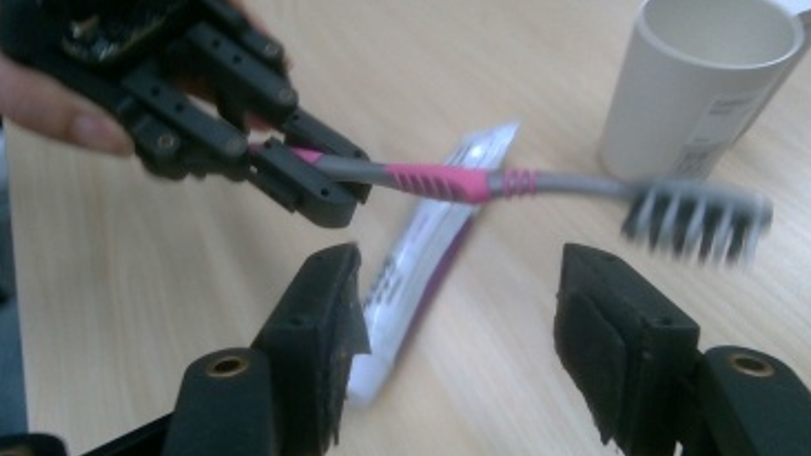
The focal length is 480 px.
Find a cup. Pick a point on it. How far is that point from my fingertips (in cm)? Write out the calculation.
Where the fingertips would meet: pixel (453, 285), depth ≈ 11.2 cm
Cup: pixel (721, 40), depth ≈ 26.6 cm
Ahead = object depth - fingertip depth = 26.6 - 11.2 = 15.4 cm
Right of the fingertips ≈ 16.2 cm
Down from the fingertips ≈ -12.5 cm
Total distance = √(ahead² + right² + down²) = √(15.4² + 16.2² + (-12.5)²) = 25.6 cm
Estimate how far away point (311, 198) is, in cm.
17.3
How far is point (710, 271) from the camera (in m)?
0.27
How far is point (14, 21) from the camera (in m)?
0.15
